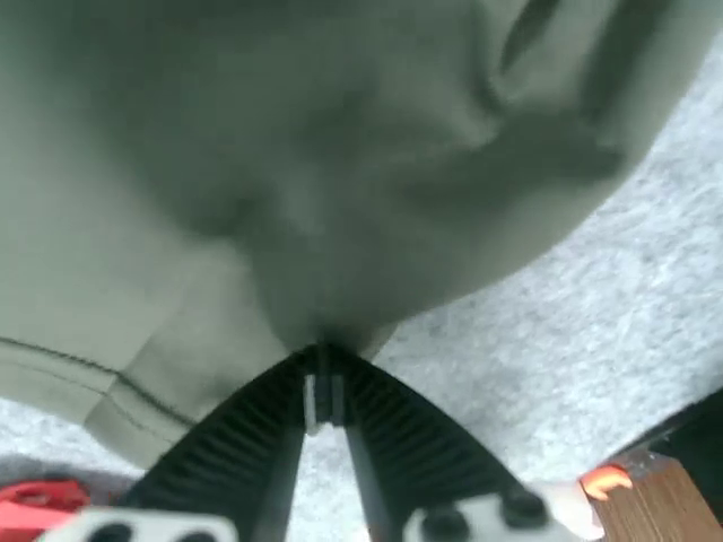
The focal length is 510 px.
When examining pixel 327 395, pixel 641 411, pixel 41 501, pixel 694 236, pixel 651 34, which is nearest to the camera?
pixel 651 34

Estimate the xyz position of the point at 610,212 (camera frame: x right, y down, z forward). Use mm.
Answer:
(66, -16, 135)

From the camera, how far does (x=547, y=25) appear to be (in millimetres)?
95

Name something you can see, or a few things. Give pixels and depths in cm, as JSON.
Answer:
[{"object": "olive shirt", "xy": [284, 169], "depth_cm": 11.1}]

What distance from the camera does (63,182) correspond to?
105 millimetres

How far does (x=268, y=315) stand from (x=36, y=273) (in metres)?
0.053

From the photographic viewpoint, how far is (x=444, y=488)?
0.275ft

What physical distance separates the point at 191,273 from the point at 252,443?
0.044 meters

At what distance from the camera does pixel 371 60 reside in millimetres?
98

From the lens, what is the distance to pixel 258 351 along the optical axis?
133mm

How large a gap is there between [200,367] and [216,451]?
0.046 metres

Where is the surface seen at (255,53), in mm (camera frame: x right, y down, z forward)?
(-19, -40, 94)

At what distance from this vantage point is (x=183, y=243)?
4.55 inches

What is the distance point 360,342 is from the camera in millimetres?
134

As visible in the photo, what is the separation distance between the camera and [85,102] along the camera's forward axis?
0.096 m

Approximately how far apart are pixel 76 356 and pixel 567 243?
13.2 cm

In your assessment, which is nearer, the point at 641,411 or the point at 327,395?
the point at 327,395

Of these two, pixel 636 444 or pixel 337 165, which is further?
pixel 636 444
